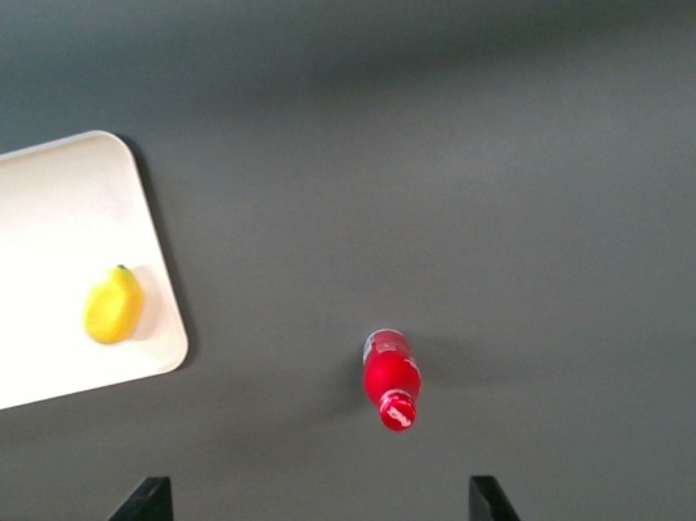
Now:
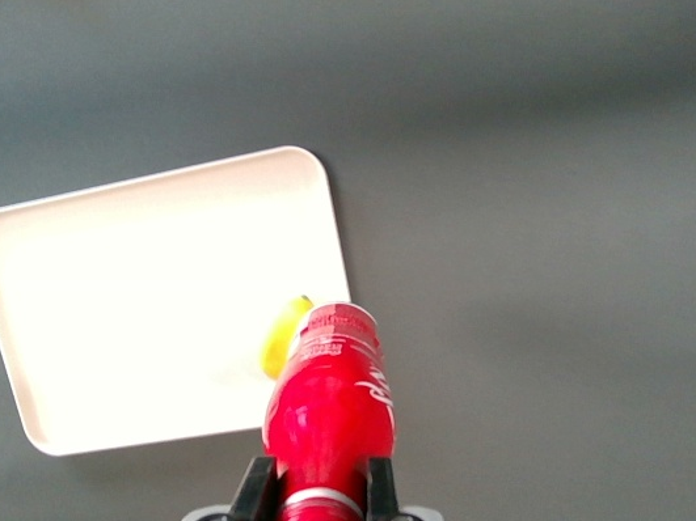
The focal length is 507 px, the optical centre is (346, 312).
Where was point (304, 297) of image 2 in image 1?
[120, 266]
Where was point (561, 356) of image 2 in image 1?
[356, 309]
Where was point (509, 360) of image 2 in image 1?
[311, 315]
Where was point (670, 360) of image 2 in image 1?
[450, 307]
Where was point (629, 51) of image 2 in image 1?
[386, 38]
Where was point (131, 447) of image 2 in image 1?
out of view
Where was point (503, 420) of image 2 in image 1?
[313, 369]
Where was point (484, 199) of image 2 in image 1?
[275, 172]
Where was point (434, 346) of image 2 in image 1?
[245, 305]
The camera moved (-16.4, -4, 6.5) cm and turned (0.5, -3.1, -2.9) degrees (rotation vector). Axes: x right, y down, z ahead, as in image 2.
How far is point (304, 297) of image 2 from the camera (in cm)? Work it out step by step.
Same point in image 1: (120, 266)
Lens distortion: small
Corrected for the turn = (120, 266) rotated by (-0.5, 3.1, 2.9) degrees = (155, 261)
Parallax in x = 155 − 304 = -149 px
Pixels from centre = 155 − 346 = -191 px
Depth = (focal length × move right − pixels from centre × move ahead) ÷ parallax = (507 × (-16.4) − (-191) × 6.5) ÷ (-149) = (-8314.8 − (-1241.5)) ÷ (-149) = -7073.3 ÷ (-149) = 47.5 cm
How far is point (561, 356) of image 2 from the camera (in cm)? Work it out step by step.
Same point in image 1: (356, 309)
Lens distortion: small
Corrected for the turn = (356, 309) rotated by (-0.5, 3.1, 2.9) degrees = (384, 315)
Parallax in x = 384 − 561 = -177 px
Pixels from centre = 384 − 346 = 38 px
Depth = (focal length × move right − pixels from centre × move ahead) ÷ parallax = (507 × (-16.4) − 38 × 6.5) ÷ (-177) = (-8314.8 − 247) ÷ (-177) = -8561.8 ÷ (-177) = 48.4 cm
